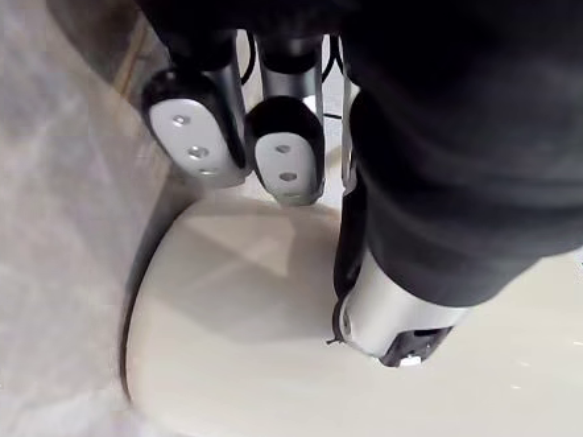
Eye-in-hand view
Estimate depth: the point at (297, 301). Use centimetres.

12.2 centimetres

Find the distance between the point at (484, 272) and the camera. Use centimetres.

6.4 centimetres

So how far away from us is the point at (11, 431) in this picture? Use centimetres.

8.8 centimetres

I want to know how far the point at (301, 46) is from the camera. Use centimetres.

10.7 centimetres

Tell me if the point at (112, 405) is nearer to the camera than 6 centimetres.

Nope

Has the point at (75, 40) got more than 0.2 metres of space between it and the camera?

Nope

